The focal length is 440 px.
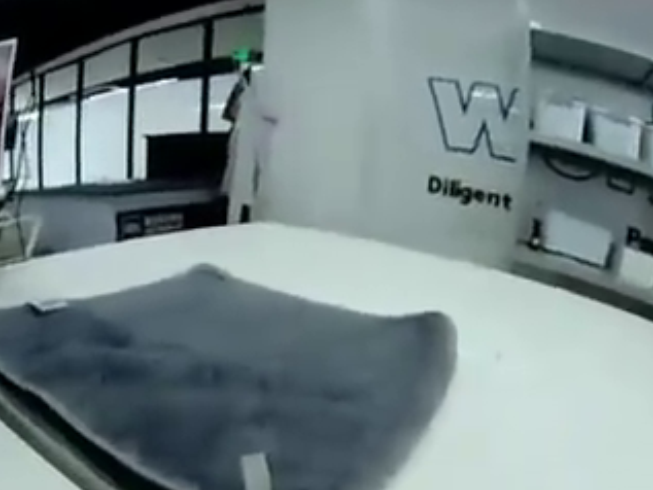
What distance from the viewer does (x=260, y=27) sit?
3.534 m

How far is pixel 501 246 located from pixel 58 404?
2.648 meters

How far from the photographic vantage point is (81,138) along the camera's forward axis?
15.258 feet

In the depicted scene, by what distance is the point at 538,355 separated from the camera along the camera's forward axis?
1.559 feet

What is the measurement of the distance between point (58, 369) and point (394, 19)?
291.3 cm

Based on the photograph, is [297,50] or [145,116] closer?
[297,50]

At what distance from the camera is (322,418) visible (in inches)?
9.96

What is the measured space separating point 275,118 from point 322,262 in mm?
2246

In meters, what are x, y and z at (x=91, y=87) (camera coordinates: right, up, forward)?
(-2.631, 2.059, 4.487)

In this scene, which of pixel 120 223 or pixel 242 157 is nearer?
pixel 120 223

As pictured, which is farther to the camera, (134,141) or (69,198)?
(134,141)

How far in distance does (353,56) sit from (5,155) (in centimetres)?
245.1

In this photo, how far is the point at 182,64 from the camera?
3.930 m

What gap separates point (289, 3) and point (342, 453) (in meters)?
3.046

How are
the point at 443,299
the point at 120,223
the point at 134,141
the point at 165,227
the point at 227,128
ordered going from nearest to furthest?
1. the point at 443,299
2. the point at 120,223
3. the point at 165,227
4. the point at 227,128
5. the point at 134,141

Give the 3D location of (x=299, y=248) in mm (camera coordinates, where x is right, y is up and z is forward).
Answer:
(-55, -7, 901)

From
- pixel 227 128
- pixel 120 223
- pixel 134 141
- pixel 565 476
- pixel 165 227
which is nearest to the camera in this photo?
pixel 565 476

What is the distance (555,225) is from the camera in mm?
2113

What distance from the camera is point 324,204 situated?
2823 mm

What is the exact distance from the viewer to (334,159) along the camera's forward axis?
2760 millimetres

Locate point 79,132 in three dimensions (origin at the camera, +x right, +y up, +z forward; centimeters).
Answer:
(-290.0, 154.3, 465.9)

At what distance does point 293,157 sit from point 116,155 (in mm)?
2646

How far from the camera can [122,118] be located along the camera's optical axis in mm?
4321
